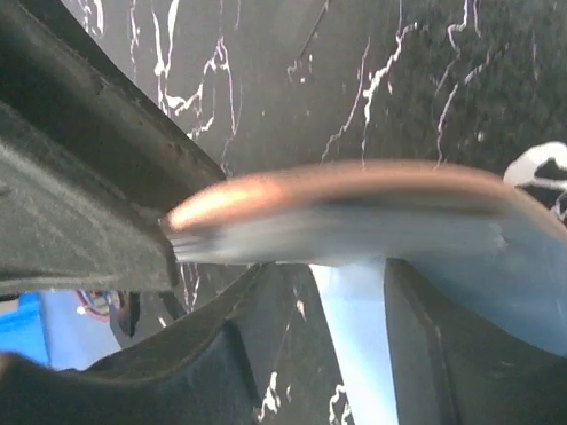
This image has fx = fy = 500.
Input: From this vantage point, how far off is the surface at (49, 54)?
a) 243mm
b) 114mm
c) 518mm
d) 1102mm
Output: b
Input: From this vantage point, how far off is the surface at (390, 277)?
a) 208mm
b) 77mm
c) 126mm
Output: c
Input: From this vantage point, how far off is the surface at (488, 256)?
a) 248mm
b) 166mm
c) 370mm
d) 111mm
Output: d
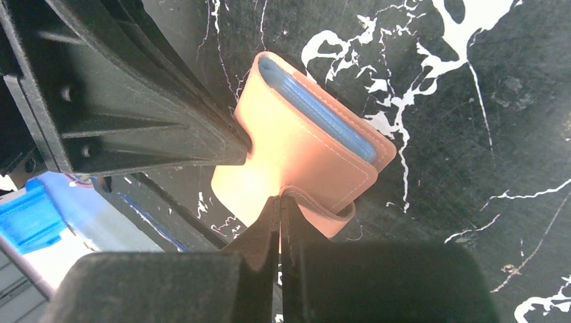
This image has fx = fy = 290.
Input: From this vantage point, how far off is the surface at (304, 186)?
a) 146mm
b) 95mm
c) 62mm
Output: a
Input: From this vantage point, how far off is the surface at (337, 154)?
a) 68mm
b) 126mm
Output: b
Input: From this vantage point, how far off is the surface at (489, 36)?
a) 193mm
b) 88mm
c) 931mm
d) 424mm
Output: b
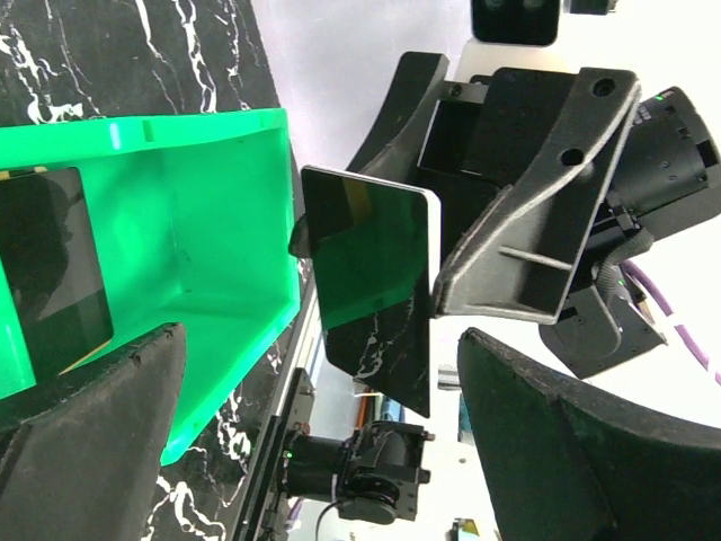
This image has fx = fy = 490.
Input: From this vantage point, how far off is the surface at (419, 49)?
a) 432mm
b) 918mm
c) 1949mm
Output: a
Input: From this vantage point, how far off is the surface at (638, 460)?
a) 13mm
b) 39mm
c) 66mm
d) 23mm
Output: c
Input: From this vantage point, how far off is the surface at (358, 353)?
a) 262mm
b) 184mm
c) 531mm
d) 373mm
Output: b
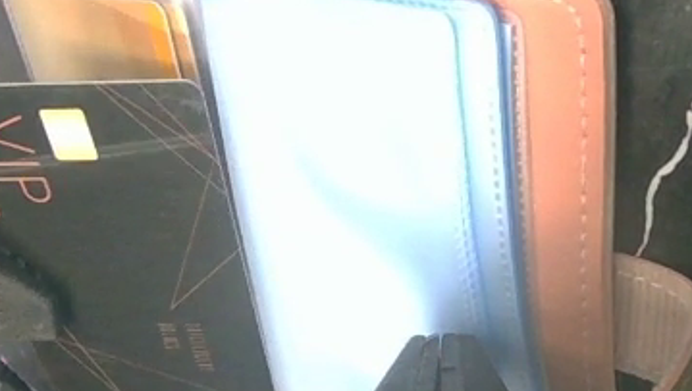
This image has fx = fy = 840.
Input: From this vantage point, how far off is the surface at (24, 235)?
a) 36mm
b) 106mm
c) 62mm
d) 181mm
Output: d
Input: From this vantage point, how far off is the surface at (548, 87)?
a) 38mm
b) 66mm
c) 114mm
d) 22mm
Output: c
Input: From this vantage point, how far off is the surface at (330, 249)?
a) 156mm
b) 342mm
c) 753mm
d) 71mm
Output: a
